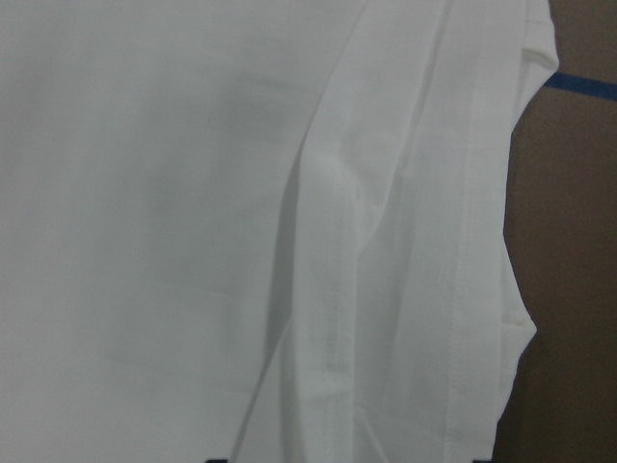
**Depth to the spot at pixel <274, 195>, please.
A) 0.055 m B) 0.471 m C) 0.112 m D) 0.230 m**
D

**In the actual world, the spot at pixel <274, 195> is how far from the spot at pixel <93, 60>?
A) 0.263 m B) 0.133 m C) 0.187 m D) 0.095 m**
B

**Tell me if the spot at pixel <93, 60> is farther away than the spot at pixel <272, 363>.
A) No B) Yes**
B

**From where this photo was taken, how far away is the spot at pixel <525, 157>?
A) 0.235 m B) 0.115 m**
A

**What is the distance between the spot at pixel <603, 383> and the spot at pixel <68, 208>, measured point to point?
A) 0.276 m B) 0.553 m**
A

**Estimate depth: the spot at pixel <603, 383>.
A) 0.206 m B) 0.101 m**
A

